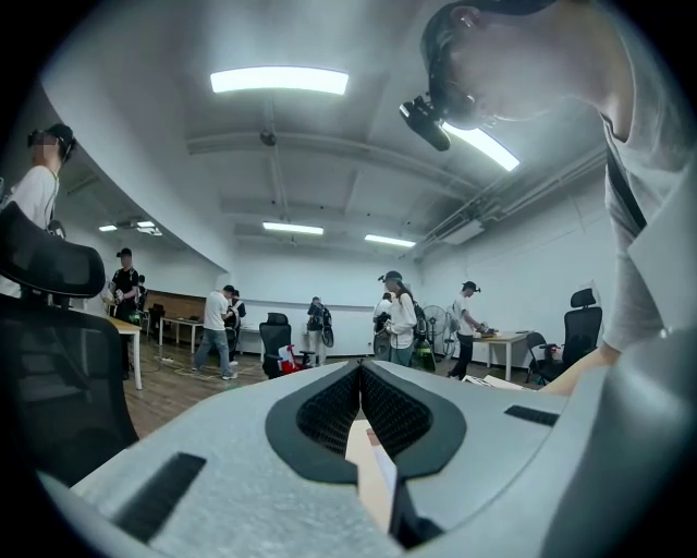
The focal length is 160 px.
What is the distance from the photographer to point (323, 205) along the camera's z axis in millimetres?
3381

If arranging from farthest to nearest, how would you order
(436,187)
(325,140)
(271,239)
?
(271,239) → (436,187) → (325,140)

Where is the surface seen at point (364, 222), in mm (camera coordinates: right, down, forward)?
(217, -1313, 3675)

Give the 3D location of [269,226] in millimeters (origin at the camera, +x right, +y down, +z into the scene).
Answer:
(-1717, -1082, 3017)

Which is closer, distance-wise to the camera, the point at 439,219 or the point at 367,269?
the point at 439,219

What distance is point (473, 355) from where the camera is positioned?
301.6cm

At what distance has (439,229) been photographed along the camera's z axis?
348.6 centimetres

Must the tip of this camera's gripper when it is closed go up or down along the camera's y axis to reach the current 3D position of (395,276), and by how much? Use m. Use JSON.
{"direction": "up", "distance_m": 0.094}

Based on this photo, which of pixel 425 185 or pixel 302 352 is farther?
pixel 425 185

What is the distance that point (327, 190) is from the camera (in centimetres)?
297.2

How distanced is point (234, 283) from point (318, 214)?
2903 mm

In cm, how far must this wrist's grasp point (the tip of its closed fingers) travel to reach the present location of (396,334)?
170.3

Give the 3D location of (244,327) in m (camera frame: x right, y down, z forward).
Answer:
(-2.748, 1.190, 3.577)

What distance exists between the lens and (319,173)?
258.6 centimetres

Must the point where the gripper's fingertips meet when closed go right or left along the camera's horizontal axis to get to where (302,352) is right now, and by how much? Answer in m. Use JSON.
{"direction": "left", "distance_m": 0.724}

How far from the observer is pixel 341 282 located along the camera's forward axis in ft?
14.974

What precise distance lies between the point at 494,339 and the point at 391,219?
3.211 m

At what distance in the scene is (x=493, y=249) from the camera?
284.3cm

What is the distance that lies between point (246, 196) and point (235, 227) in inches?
49.08

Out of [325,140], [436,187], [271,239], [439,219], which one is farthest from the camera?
[271,239]

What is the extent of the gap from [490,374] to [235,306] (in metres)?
5.091

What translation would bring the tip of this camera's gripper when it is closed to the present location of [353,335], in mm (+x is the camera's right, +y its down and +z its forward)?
(-49, 1467, 4279)

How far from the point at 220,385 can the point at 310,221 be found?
3455mm

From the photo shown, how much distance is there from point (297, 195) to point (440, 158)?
2.744 meters

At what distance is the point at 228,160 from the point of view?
2042 millimetres

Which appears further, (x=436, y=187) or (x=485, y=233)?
(x=485, y=233)

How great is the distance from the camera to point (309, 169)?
2.486 meters
